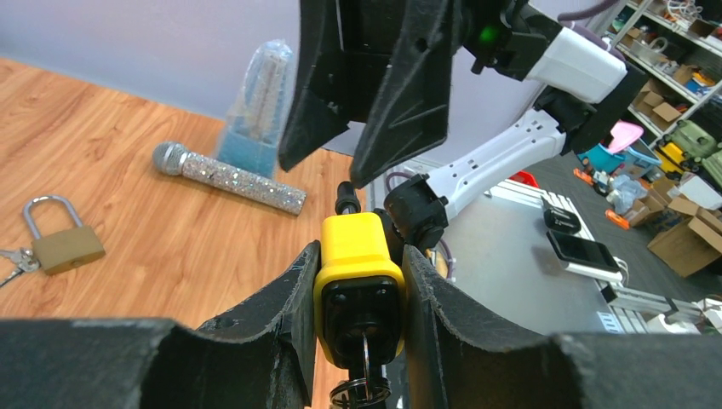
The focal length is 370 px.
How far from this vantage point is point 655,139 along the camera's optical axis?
11.337ft

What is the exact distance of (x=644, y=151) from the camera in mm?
3299

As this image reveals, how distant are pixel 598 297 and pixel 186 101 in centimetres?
91.7

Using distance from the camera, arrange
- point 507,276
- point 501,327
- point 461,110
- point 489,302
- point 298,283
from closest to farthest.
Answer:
1. point 501,327
2. point 298,283
3. point 489,302
4. point 507,276
5. point 461,110

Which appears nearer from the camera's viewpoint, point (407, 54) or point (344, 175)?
point (407, 54)

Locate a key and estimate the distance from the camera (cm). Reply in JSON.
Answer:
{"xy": [365, 353], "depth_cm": 10.5}

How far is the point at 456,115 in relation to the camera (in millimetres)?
782

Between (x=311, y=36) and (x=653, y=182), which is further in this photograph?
(x=653, y=182)

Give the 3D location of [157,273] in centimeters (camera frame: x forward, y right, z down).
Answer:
(44.6, -25.7, 8.1)

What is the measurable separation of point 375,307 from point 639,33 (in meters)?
5.233

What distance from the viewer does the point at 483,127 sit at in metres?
0.804

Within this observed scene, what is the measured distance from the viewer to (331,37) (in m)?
0.221

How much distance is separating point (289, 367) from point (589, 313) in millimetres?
763

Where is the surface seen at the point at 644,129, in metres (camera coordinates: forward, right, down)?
(3.577, 2.724, -0.774)

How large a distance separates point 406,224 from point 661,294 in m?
2.650

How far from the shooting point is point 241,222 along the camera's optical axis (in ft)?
1.789

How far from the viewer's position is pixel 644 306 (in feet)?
2.396

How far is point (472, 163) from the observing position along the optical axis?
508 millimetres
